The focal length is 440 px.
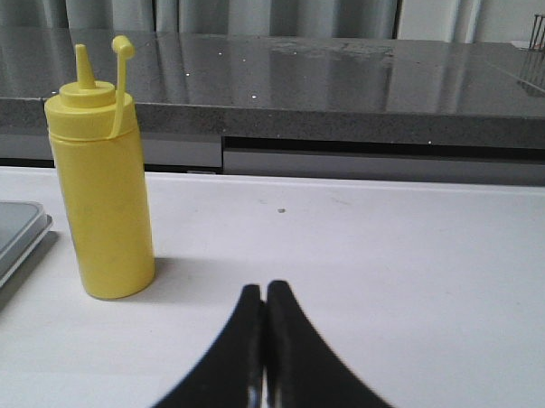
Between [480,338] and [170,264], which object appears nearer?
[480,338]

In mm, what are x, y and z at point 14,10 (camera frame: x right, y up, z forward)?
(-649, 488, 1110)

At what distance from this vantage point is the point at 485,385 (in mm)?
310

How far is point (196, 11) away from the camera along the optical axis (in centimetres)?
108.7

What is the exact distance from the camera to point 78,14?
109.3 cm

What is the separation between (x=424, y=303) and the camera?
0.38 meters

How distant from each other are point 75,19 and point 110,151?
964 millimetres

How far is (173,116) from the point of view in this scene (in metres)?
0.56

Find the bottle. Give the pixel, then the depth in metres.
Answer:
(101, 201), 0.326 metres

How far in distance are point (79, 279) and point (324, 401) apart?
376mm

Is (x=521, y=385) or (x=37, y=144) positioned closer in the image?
(x=521, y=385)

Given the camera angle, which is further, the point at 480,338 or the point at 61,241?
the point at 61,241

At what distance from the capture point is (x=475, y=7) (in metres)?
1.02

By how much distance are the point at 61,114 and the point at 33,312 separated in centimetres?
16.6

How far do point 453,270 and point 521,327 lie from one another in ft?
0.25

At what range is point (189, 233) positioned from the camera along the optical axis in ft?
1.54

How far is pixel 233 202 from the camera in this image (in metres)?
0.53

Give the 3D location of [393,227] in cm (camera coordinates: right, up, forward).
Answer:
(13.2, -2.5, 49.1)
